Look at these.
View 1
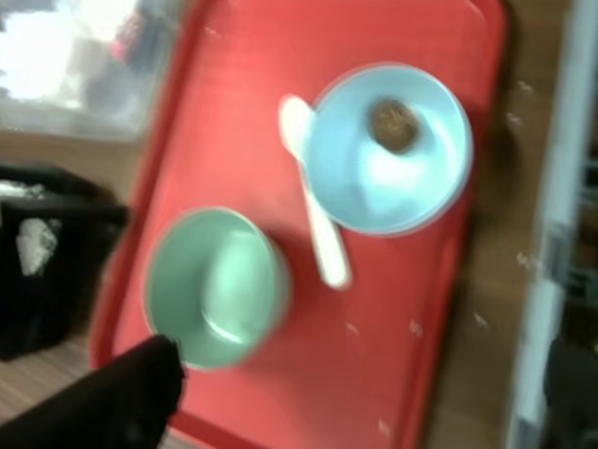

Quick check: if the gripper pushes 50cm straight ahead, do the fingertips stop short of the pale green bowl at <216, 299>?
no
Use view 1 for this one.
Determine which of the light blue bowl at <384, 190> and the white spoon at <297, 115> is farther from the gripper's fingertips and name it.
white spoon
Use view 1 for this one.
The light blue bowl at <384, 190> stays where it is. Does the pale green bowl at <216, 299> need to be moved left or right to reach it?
right
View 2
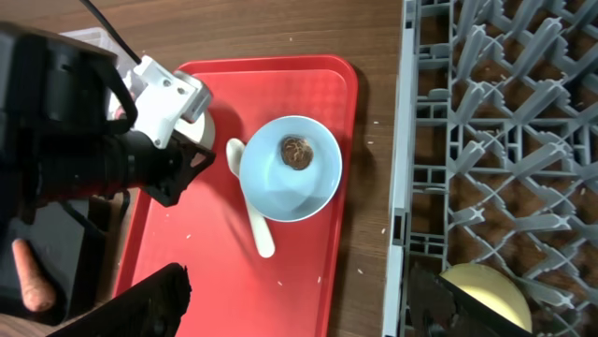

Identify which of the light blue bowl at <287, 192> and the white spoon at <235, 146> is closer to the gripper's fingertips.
light blue bowl
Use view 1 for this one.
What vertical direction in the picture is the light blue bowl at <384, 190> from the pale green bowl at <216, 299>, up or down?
up
